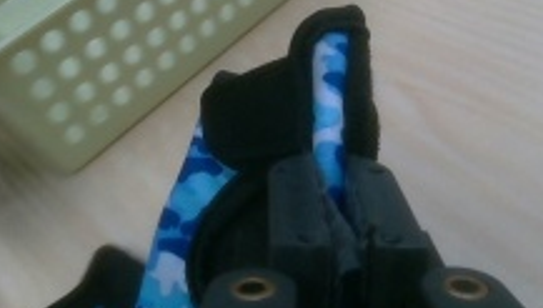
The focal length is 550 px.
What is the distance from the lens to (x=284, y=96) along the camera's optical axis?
11.3cm

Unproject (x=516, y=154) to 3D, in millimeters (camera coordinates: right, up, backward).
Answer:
(105, 0, -231)

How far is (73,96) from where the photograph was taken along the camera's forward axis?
9.86 inches

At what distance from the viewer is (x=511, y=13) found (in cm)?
28.6

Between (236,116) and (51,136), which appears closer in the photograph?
(236,116)

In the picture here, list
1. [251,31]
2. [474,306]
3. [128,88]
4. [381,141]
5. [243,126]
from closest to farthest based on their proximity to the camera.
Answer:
[474,306]
[243,126]
[381,141]
[128,88]
[251,31]

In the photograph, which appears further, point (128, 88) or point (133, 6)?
point (128, 88)

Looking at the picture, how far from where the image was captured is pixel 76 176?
275 mm

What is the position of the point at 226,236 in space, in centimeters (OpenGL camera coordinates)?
(-0.9, -1.7, -11.3)

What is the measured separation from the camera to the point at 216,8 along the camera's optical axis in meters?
0.290

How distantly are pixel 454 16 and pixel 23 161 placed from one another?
0.799ft

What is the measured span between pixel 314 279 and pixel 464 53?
23.1 cm

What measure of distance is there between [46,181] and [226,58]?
0.117 metres

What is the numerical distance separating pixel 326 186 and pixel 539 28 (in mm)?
231

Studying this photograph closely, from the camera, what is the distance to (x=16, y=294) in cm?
23.8

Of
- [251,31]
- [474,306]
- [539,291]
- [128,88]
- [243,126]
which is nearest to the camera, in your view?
[474,306]

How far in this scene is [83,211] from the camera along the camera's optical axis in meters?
0.260

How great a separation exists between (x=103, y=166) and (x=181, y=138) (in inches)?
1.64

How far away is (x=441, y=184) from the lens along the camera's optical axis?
229mm

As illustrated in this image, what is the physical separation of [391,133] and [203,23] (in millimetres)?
115

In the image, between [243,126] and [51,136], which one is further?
[51,136]

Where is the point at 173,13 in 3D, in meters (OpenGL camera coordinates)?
(-0.048, 0.069, -0.270)

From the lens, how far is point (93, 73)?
253 mm
